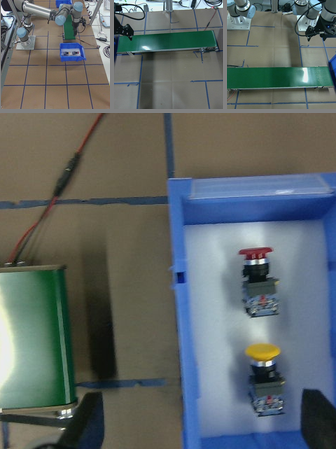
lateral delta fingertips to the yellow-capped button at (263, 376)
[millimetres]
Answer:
Looks like 90 millimetres to the right.
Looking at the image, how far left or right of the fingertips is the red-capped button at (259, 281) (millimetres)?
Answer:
Roughly 84 millimetres to the right for the red-capped button at (259, 281).
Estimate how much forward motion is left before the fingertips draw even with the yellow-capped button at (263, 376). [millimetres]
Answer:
The yellow-capped button at (263, 376) is 217 millimetres ahead.
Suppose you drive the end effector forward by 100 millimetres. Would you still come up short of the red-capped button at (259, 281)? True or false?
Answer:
true
